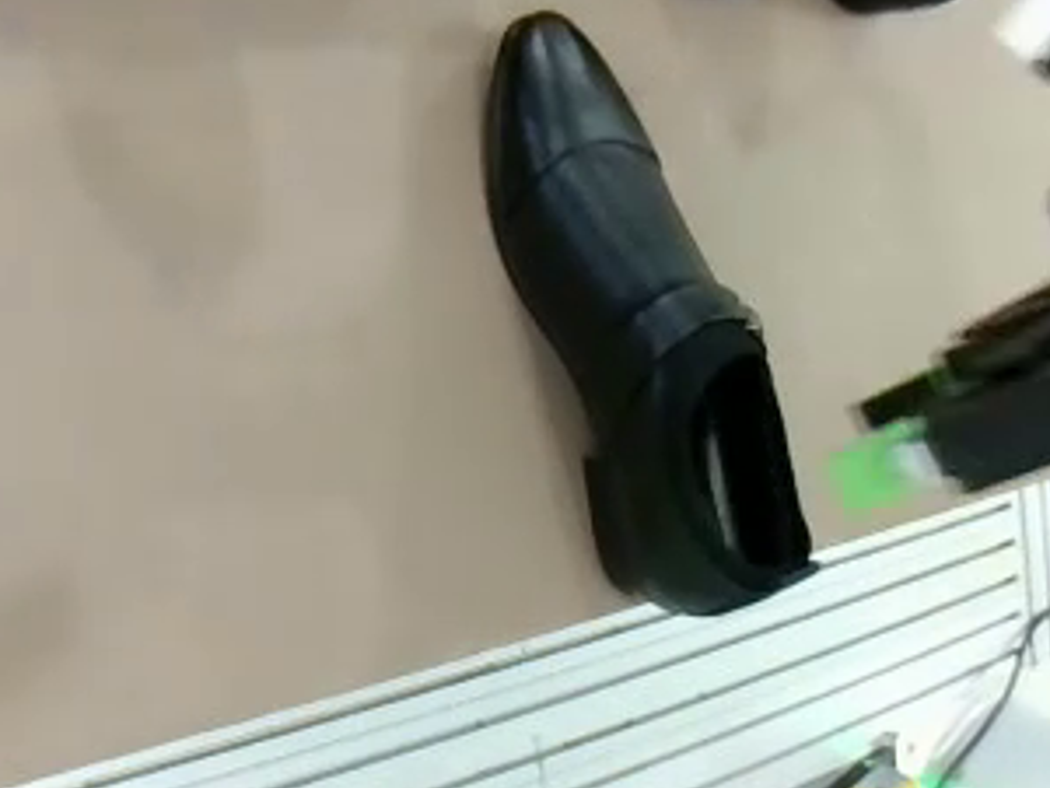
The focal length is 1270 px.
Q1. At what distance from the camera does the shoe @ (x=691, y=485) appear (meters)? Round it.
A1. Depth: 0.51 m.

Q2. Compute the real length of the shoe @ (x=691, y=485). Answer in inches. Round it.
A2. 11 in end to end.

